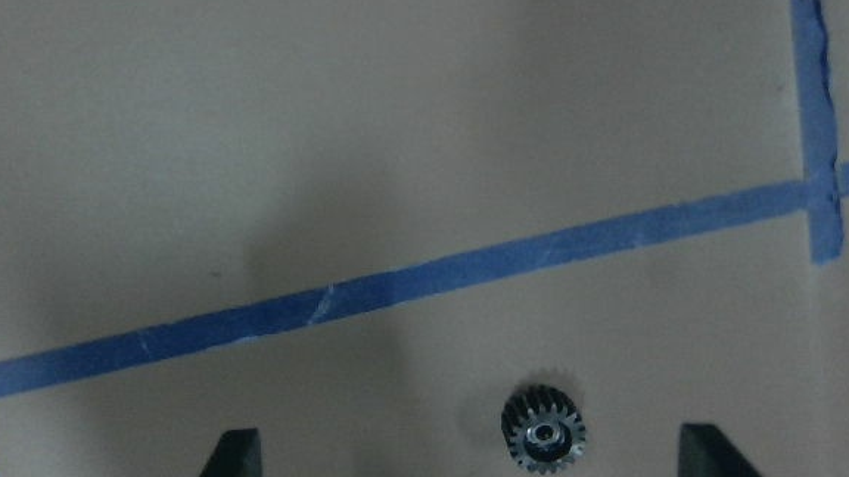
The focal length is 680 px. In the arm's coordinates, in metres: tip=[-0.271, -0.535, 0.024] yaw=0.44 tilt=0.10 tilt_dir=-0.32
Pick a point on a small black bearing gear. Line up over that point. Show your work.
Small black bearing gear: pixel (544, 429)
Where the gripper would land: (449, 382)
Gap right in the image: about 0.026 m
Gap up in the image: about -0.013 m
Image right, in the arm's axes = (cos(yaw), sin(yaw)) = (cos(0.44), sin(0.44)) = (0.905, 0.426)
Image up, in the arm's axes = (-sin(yaw), cos(yaw)) = (-0.426, 0.905)
Move = gap right * image right + gap up * image up = 0.026 * (0.905, 0.426) + (-0.013) * (-0.426, 0.905) = (0.029, -0.001) m
New position = tip + move = (-0.271, -0.535) + (0.029, -0.001) = (-0.242, -0.536) m
Length of the move = sqrt(0.029^2 + (-0.001)^2) = 0.029 m
Lined up before the move (within 0.02 m)? 0.029 >= 0.02, so no
